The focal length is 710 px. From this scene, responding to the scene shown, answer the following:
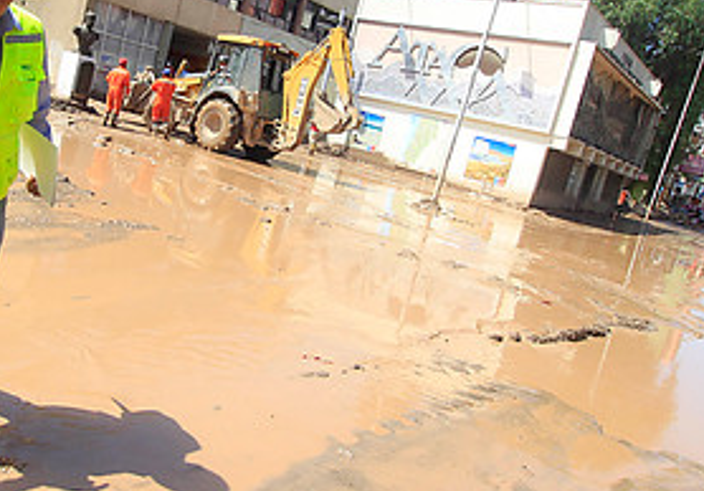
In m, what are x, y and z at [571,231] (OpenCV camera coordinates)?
(6.33, -0.48, 21.60)

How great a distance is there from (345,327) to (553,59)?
72.6 feet

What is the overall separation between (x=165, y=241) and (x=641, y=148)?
3727 centimetres

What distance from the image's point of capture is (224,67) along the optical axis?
16.2 metres

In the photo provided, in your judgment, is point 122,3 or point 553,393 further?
point 122,3

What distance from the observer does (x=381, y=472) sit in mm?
3413

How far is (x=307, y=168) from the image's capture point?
18.8 meters

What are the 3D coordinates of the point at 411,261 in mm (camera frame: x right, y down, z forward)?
(721, 182, 9247)

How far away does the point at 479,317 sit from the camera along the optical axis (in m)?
7.21

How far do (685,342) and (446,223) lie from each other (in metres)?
6.59

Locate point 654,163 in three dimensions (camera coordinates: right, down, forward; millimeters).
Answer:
(17007, -4834, 42012)

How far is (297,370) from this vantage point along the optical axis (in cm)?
442

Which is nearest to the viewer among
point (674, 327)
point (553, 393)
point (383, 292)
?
point (553, 393)

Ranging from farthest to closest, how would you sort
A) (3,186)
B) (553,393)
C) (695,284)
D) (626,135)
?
(626,135) → (695,284) → (553,393) → (3,186)

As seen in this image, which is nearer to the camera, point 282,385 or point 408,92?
point 282,385

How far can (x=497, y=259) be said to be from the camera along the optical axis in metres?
11.8

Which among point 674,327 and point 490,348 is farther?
point 674,327

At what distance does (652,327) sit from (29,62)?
8.45 meters

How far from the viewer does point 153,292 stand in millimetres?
5245

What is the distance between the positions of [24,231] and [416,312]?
11.7 ft

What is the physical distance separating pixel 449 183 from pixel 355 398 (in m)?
23.0

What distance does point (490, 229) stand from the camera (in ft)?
53.8

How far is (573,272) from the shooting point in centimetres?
1277
